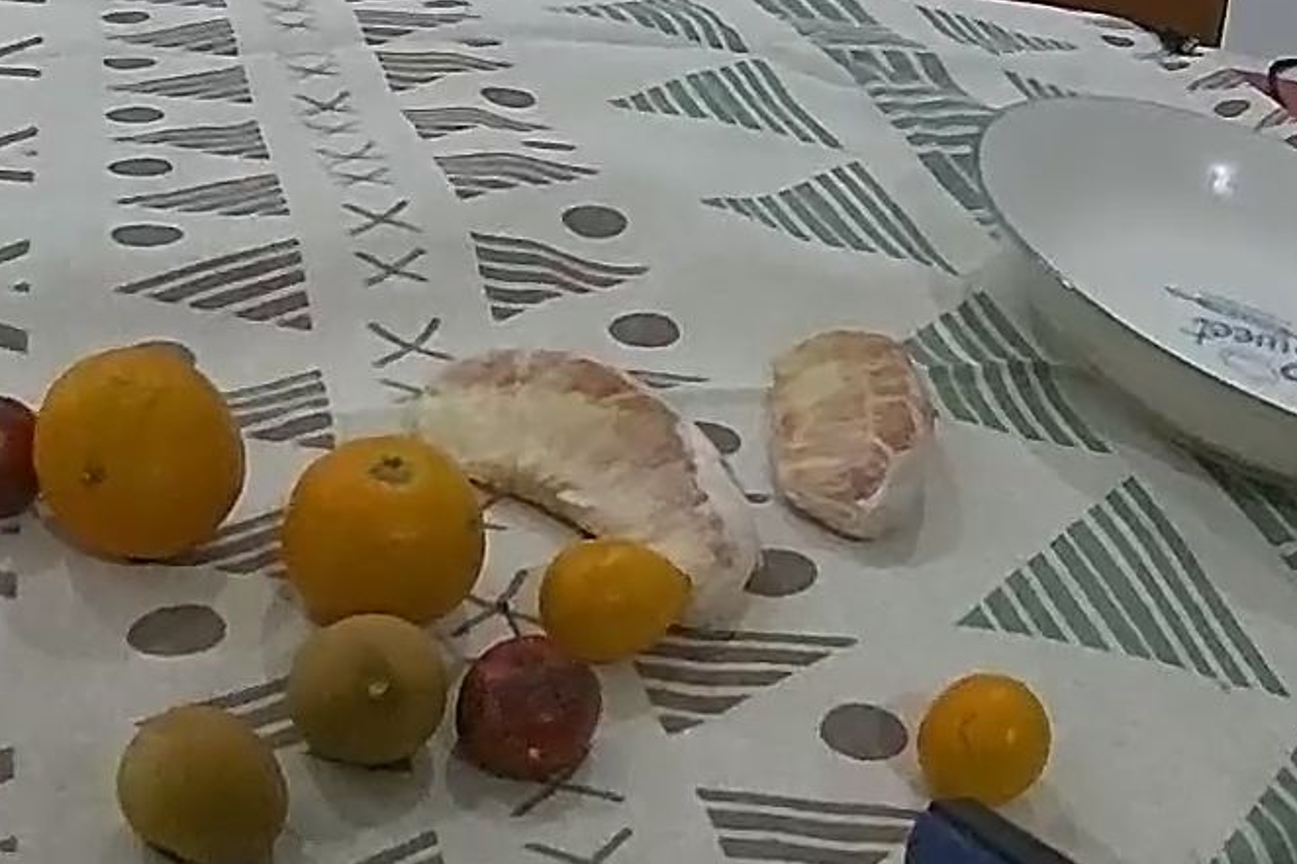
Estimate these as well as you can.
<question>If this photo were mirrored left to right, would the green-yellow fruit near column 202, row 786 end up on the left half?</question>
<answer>No</answer>
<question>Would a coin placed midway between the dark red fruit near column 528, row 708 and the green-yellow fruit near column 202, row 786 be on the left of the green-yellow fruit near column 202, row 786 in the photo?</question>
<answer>No</answer>
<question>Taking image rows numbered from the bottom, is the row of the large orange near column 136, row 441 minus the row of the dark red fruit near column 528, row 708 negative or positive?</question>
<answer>Positive</answer>
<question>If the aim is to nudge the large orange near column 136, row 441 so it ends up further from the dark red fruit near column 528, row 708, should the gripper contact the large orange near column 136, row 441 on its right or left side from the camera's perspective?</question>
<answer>Right</answer>
